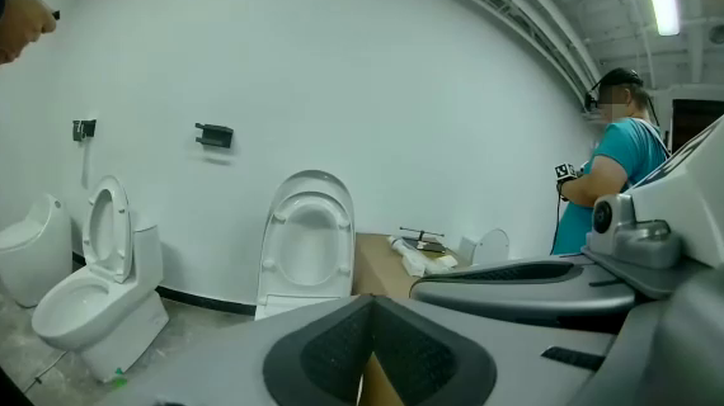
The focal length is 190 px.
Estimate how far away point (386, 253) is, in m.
0.913
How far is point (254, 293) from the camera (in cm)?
101.7
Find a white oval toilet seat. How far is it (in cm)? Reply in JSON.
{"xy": [306, 235], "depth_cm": 77.7}
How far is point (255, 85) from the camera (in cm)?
82.7
